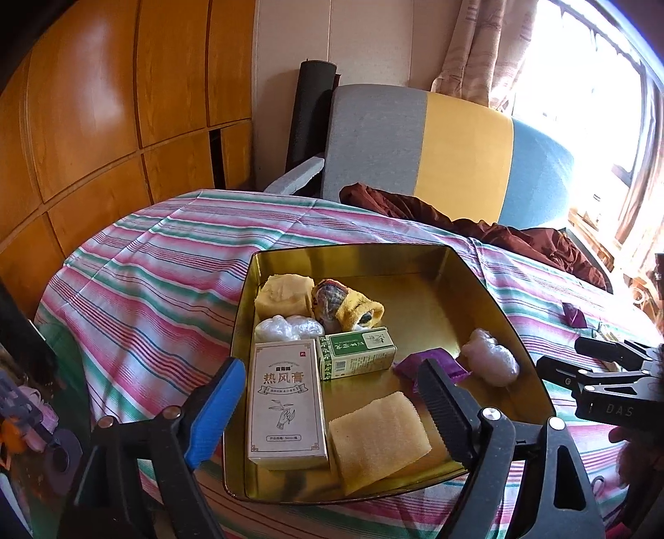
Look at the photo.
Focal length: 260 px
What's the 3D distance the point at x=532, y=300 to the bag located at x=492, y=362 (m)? That's roughly 0.235 meters.
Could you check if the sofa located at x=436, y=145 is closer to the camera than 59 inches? yes
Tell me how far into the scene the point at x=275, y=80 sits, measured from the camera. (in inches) 38.6 inches or so.
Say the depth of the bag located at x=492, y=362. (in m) It's roughly 0.211 meters from the lens.
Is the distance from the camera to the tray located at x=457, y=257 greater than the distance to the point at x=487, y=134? no
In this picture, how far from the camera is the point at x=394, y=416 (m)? Roughly 0.169 meters from the viewpoint.
